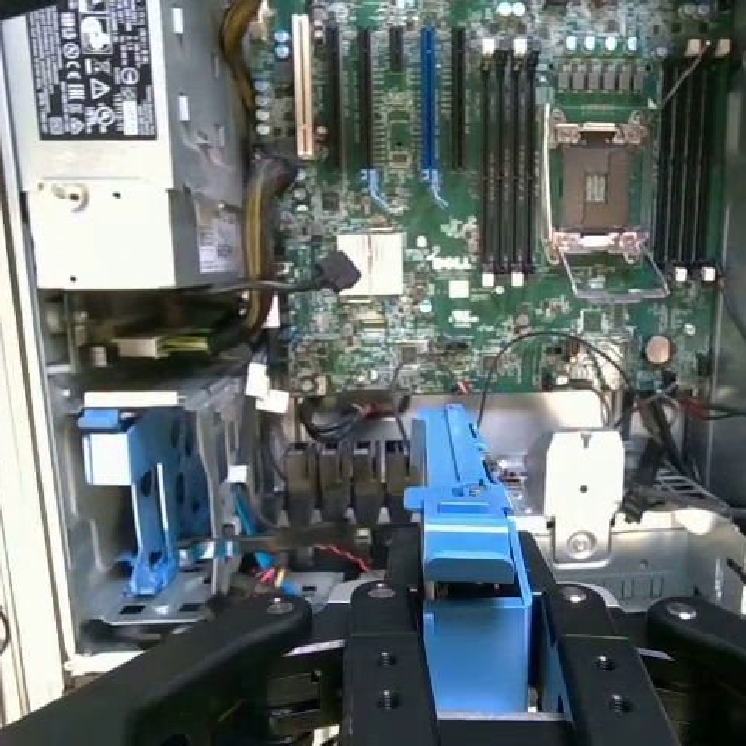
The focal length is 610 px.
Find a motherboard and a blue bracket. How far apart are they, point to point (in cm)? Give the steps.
Motherboard: pixel (512, 162), depth ≈ 41.8 cm
Blue bracket: pixel (476, 637), depth ≈ 11.1 cm
Gap across the image ≈ 20.3 cm
Depth gap = 41.8 − 11.1 = 30.7 cm
Distance = √(gap across the image² + depth gap²) = √(20.3² + 30.7²) = 36.8 cm
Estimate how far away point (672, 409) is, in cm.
46.7
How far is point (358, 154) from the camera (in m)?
0.41
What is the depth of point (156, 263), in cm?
27.9
